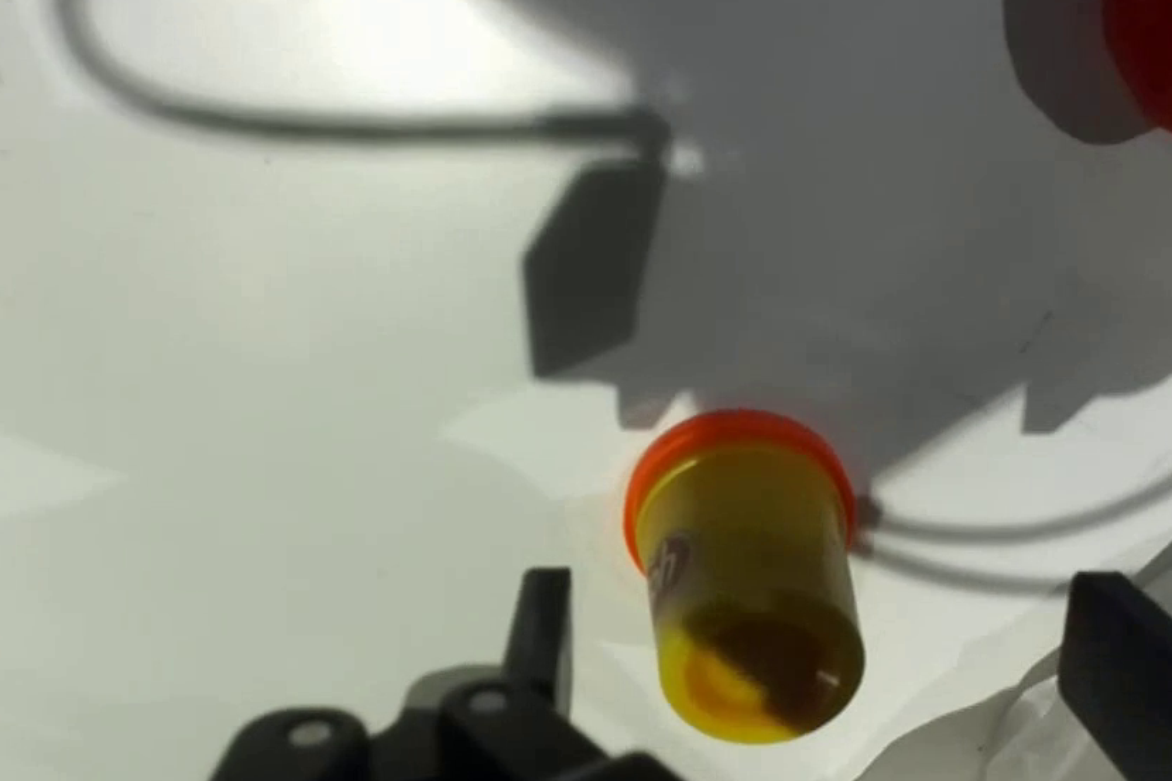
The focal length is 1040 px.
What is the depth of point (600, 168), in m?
0.197
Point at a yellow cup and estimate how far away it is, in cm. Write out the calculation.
Location: (753, 564)
Opposite edges: (647, 585), (849, 570)
Apparent size = sqrt((849 - 647)^2 + (585 - 570)^2) = 203 px
Actual size ≈ 3.7 cm
Distance from the camera = focal length * actual size / apparent size = 1040 * 3.7 / 203 = 19.0 cm
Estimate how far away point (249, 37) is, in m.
0.185
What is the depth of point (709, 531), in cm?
19.1
